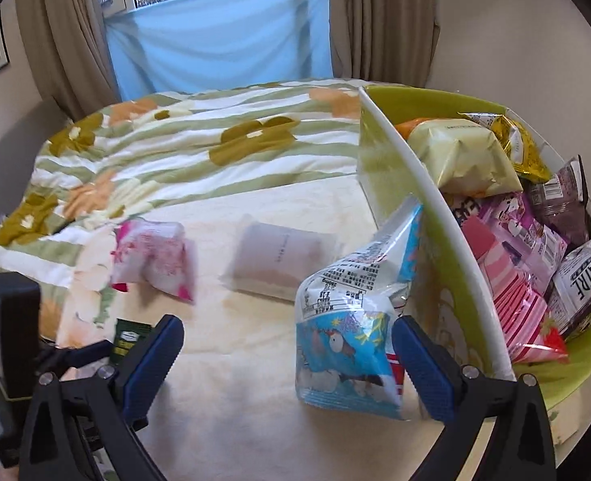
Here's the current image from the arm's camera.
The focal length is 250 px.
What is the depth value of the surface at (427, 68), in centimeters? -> 111.3 centimeters.
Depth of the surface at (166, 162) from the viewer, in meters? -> 0.744 meters.
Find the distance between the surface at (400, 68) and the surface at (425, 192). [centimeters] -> 158.1 centimeters.
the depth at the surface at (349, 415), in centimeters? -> 17.3 centimeters.
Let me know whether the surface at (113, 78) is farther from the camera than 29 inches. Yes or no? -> Yes.
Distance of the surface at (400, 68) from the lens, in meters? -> 1.183 meters.
